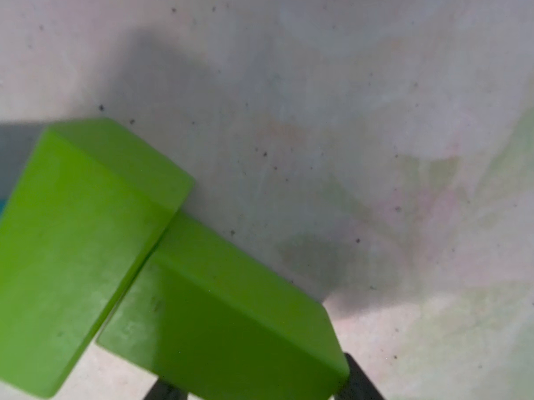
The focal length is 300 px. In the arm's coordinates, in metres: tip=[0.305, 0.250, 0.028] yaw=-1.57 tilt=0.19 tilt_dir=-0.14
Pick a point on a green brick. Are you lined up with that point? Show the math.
Green brick: at (65, 252)
Going straight down, the gripper lands at: (253, 363)
Gap right in the picture ≈ -0.042 m
Gap up in the picture ≈ 0.045 m
Picture right, in the arm's axes = (cos(yaw), sin(yaw)) = (cos(-1.57), sin(-1.57)) = (0.001, -1.000)
Picture up, in the arm's axes = (-sin(yaw), cos(yaw)) = (1.000, 0.001)
Move = gap right × picture right + gap up × picture up = -0.042 × (0.001, -1.000) + 0.045 × (1.000, 0.001) = (0.045, 0.042) m
Target = tip + move = (0.305, 0.250) + (0.045, 0.042) = (0.350, 0.292) m
Distance to move = √(0.045² + 0.042²) = 0.062 m
Lined up (within 0.02 m)? 0.062 ≥ 0.02, so no
